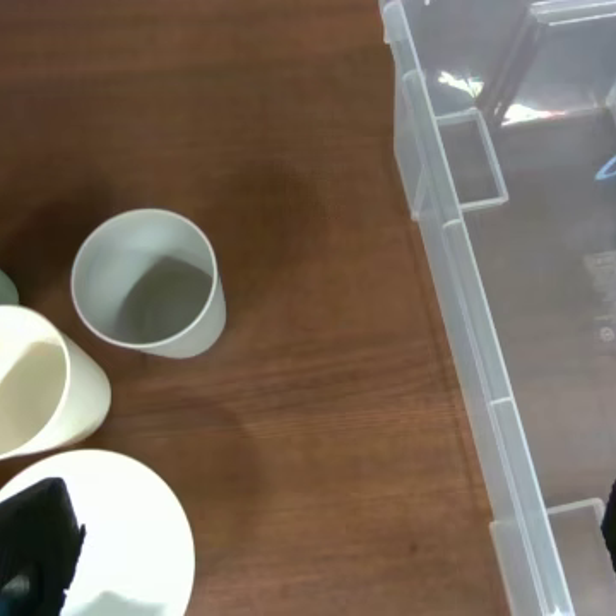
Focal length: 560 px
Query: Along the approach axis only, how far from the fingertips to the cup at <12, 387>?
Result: ~0.213 m
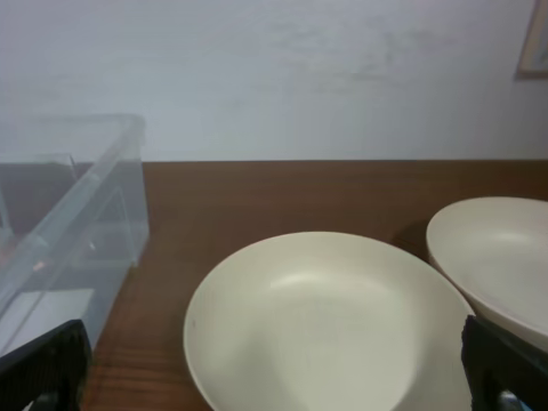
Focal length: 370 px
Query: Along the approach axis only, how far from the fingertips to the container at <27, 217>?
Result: ~0.314 m
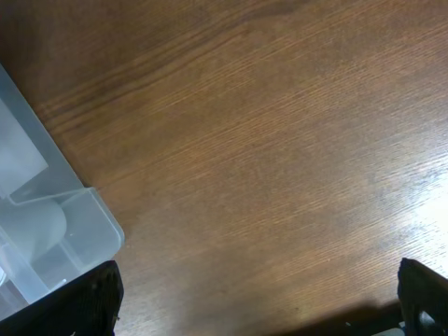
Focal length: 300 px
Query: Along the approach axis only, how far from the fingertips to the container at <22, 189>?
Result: ~0.215 m
